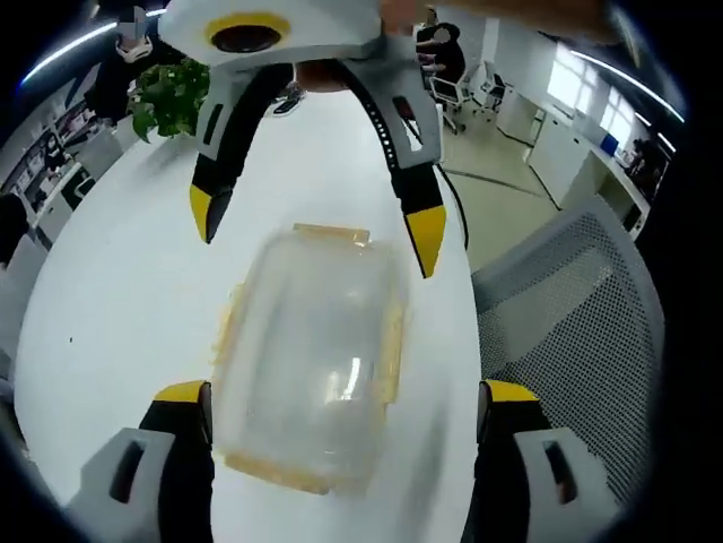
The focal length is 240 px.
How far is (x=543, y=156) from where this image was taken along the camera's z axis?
6.305 ft

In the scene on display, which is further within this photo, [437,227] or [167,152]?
[167,152]

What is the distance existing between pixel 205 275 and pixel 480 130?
3585mm

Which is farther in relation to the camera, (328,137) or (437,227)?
(328,137)

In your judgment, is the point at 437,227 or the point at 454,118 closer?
the point at 437,227

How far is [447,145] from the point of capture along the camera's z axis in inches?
84.82

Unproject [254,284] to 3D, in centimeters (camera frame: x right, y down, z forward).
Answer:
(-11.1, 1.2, 24.3)

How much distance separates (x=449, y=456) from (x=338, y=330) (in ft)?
0.51

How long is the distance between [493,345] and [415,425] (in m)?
0.13

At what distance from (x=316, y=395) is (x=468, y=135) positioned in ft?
10.52

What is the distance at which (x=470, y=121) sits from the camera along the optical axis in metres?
2.73

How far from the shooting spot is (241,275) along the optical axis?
24.9 centimetres

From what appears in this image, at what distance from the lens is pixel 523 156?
2.27 m

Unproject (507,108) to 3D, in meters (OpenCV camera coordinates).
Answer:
(2.101, -2.295, 2.232)

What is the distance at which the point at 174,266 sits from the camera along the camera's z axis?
0.26 m

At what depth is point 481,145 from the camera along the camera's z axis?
89.32 inches

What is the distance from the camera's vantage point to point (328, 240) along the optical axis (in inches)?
10.95
